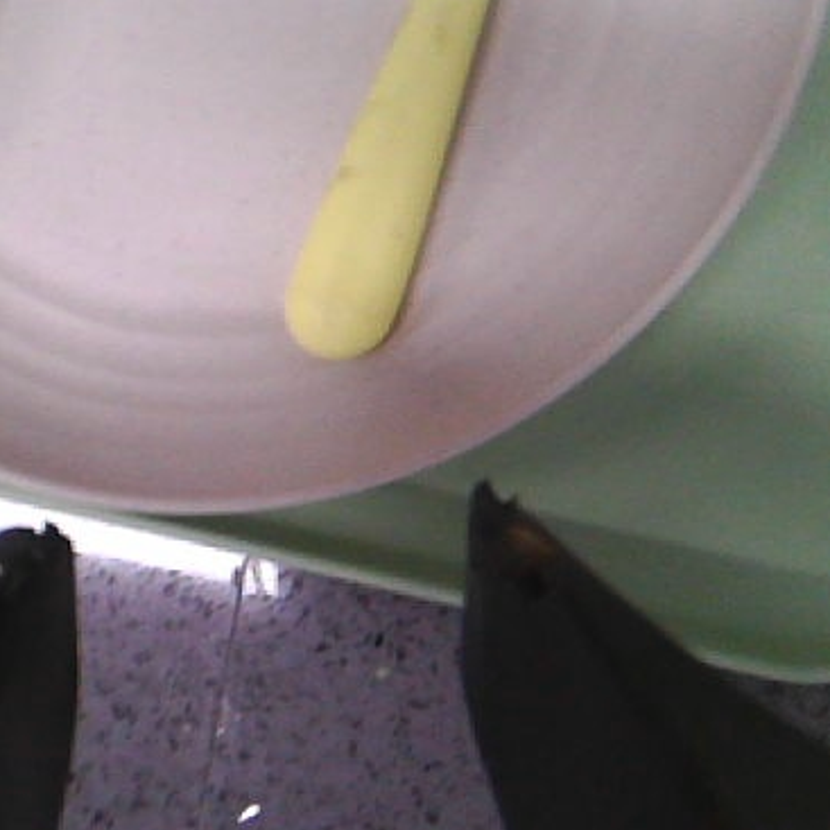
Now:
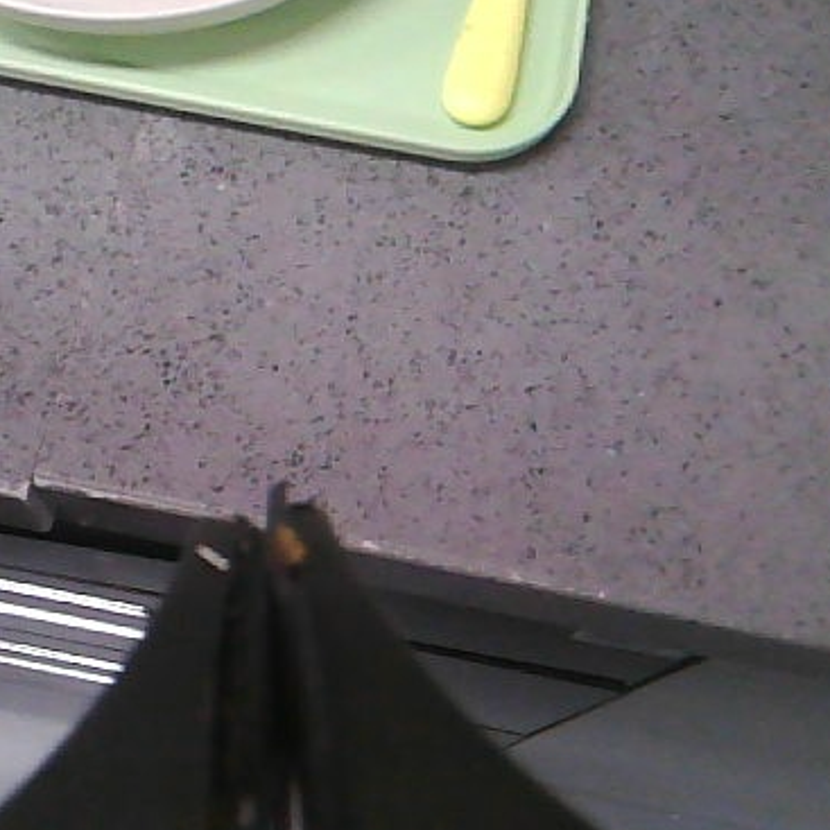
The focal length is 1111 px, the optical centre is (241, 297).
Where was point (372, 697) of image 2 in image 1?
on the gripper
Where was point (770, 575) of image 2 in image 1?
out of view
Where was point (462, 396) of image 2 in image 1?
out of view
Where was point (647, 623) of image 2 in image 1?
out of view
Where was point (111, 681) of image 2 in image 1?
on the gripper
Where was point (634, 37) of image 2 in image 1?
out of view
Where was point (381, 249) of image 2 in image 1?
hidden
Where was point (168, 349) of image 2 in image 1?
out of view
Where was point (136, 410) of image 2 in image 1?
out of view
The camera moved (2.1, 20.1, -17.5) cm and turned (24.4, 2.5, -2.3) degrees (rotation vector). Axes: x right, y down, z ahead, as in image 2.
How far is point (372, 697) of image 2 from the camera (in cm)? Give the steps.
Same point in image 1: it moves with the camera, so can't triangulate
Depth by eye ≈ 7.9 cm
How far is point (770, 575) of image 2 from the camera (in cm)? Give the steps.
Same point in image 1: out of view, so can't triangulate
Depth by eye ≈ 29.4 cm
